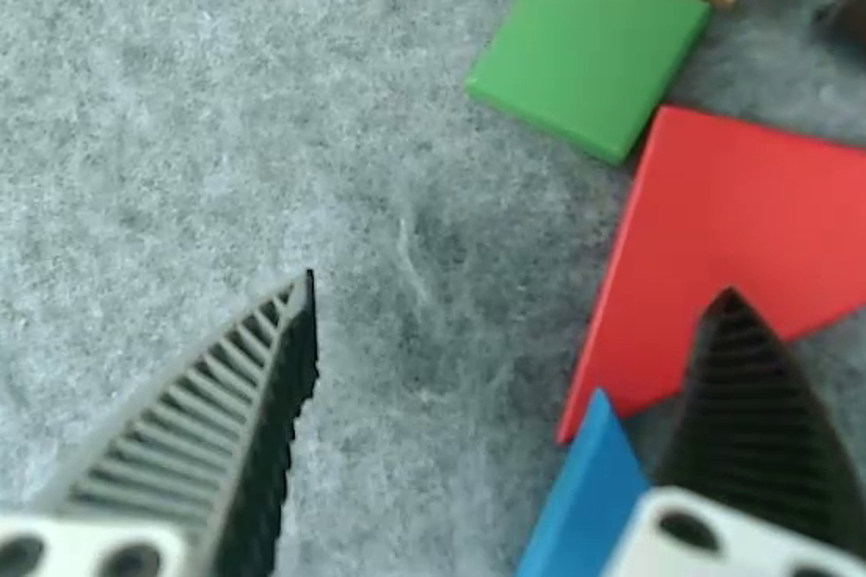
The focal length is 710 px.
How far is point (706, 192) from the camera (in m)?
0.131
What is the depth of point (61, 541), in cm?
7.1
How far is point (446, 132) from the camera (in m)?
0.155
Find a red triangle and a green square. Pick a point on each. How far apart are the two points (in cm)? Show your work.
Red triangle: pixel (761, 210), depth ~ 12.8 cm
Green square: pixel (593, 39), depth ~ 14.1 cm
Difference in the image plane ~ 4.3 cm
Depth difference = 14.1 - 12.8 = 1.3 cm
Total distance = sqrt(difference in the image plane**2 + depth difference**2) = sqrt(4.3**2 + 1.3**2) = 4.5 cm
